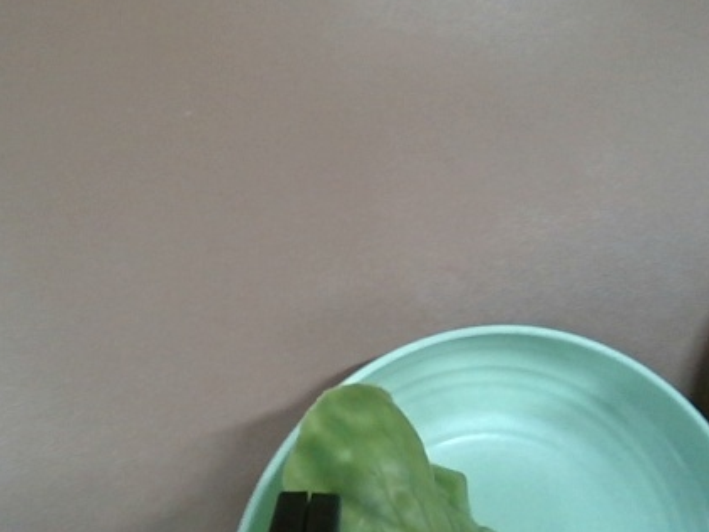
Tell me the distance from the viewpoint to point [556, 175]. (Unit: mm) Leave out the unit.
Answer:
279
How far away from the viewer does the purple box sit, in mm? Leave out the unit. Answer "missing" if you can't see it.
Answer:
missing
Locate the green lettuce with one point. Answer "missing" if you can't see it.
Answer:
[398, 485]
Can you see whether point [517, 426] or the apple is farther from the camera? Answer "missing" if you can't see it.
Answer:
missing
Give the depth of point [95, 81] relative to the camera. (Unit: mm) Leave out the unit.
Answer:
257
